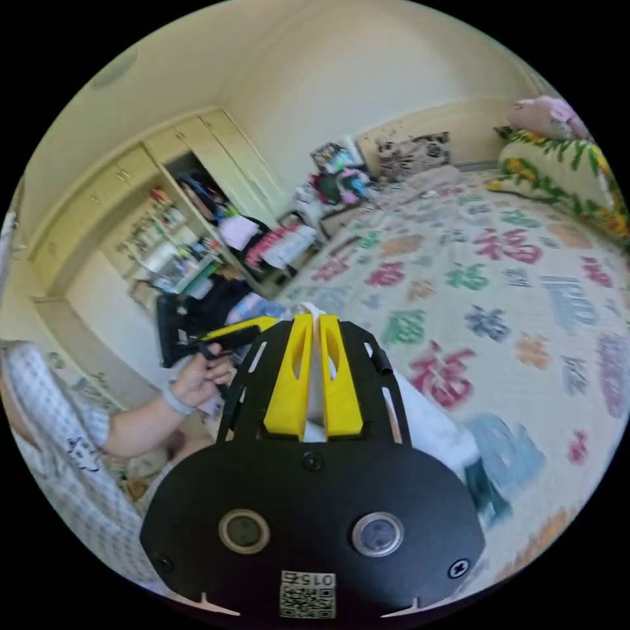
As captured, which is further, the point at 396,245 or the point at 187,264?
the point at 187,264

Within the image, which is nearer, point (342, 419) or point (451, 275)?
point (342, 419)

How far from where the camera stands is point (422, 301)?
41.2cm

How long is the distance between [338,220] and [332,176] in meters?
0.47

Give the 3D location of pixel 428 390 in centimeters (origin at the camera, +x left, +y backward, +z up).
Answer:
(-18.9, -26.7, -11.8)

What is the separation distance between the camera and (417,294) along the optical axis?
1.430 feet

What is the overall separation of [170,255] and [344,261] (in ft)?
8.21

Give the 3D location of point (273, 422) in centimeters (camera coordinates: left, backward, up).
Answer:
(1.6, -6.1, -3.7)

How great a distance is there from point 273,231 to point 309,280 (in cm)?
118.3

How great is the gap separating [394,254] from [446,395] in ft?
1.78

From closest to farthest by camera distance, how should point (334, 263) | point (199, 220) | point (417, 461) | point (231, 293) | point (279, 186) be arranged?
1. point (417, 461)
2. point (231, 293)
3. point (334, 263)
4. point (199, 220)
5. point (279, 186)

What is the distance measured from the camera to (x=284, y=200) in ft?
7.98

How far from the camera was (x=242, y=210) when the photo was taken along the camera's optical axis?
6.852ft

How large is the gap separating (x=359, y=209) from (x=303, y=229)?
1.724 ft

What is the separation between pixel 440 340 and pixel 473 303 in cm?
12.2

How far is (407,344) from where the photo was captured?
14.08 inches

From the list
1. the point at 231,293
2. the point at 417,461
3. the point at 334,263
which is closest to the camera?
the point at 417,461

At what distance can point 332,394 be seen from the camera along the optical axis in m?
0.07

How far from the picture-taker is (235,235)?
1.60 metres

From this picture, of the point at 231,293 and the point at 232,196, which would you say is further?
the point at 232,196

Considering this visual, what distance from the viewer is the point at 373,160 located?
1315 millimetres

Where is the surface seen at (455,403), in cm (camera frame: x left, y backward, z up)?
(-22.2, -22.8, -13.1)

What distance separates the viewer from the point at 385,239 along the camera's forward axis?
2.502 feet
